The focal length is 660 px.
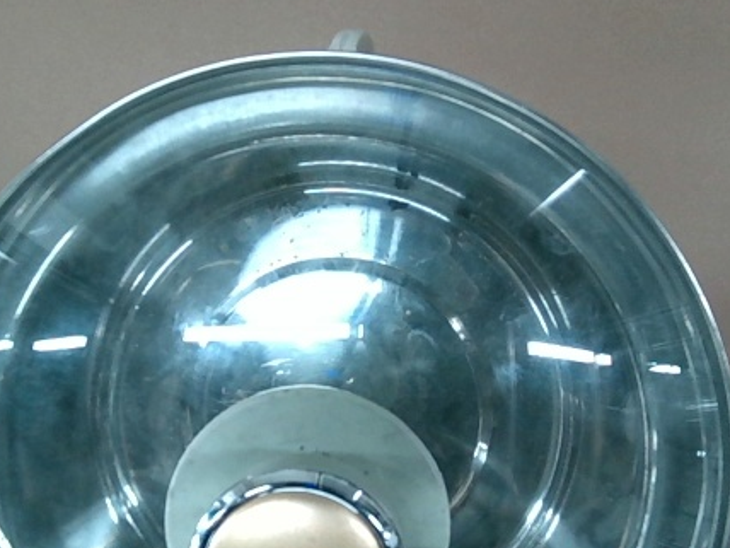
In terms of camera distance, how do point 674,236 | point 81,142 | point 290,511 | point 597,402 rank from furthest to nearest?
1. point 674,236
2. point 597,402
3. point 81,142
4. point 290,511

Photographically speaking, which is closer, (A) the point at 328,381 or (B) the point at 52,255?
(B) the point at 52,255

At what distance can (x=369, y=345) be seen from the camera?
22.2 centimetres

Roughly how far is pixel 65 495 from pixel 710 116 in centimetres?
32.2

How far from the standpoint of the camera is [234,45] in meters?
0.325

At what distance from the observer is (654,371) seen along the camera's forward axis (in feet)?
0.651

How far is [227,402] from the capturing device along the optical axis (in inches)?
8.58

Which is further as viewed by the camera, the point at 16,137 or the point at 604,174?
the point at 16,137

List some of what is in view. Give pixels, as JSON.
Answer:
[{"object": "lid", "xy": [324, 381]}]

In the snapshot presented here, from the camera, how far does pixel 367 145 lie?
0.200m

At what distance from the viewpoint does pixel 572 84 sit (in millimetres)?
324

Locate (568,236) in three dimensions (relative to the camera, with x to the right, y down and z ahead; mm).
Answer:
(61, -11, 200)

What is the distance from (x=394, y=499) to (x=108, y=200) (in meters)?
0.121

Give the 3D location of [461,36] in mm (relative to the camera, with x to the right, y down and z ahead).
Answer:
(46, -111, 324)

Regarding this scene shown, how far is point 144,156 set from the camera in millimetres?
194

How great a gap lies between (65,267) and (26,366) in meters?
0.034

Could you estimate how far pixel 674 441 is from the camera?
0.197 meters

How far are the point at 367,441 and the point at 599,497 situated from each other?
96mm
